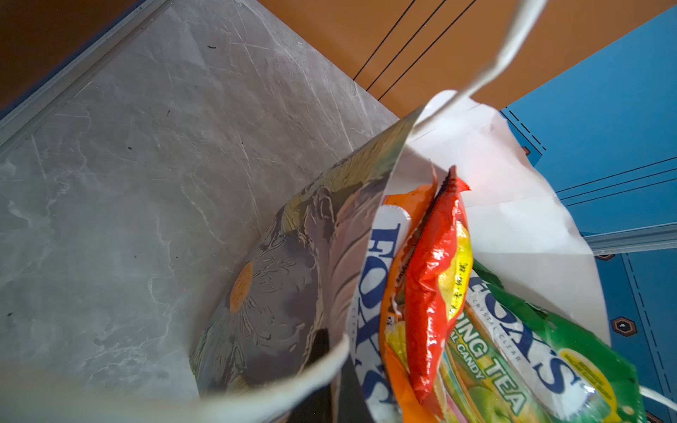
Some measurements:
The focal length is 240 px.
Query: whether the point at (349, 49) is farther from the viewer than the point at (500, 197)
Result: Yes
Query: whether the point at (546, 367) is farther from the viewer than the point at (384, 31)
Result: No
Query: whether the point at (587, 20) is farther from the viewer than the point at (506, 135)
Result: Yes
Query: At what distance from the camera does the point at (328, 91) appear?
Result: 464 mm
